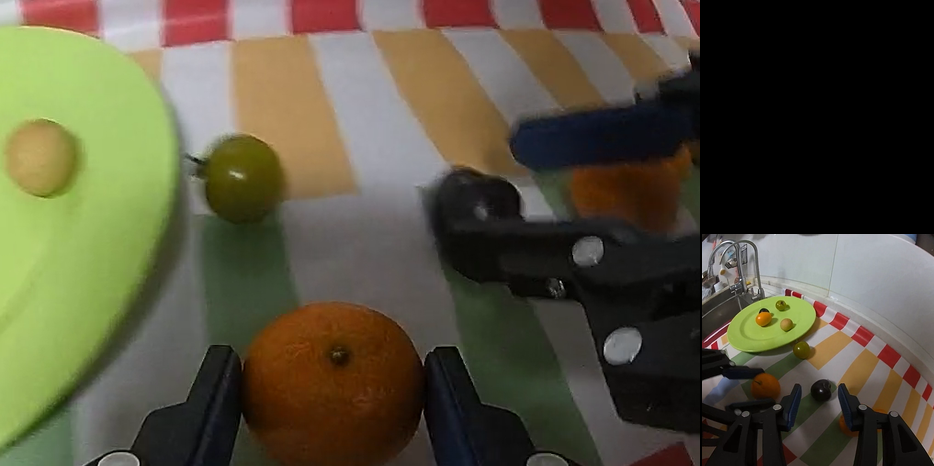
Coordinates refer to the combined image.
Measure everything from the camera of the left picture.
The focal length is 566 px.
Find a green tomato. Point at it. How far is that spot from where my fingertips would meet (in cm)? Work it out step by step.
Where the fingertips would meet: pixel (331, 364), depth: about 13.1 cm
Green tomato: pixel (245, 178), depth: about 17.4 cm
Forward = object depth - fingertip depth = 17.4 - 13.1 = 4.3 cm
Right of the fingertips: about -2.7 cm
Down from the fingertips: about -4.7 cm
Straight-line distance = sqrt(forward^2 + right^2 + down^2) = sqrt(4.3^2 + (-2.7)^2 + (-4.7)^2) = 6.9 cm
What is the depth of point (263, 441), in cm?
11.4
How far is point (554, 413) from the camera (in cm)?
14.7
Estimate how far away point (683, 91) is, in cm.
13.0
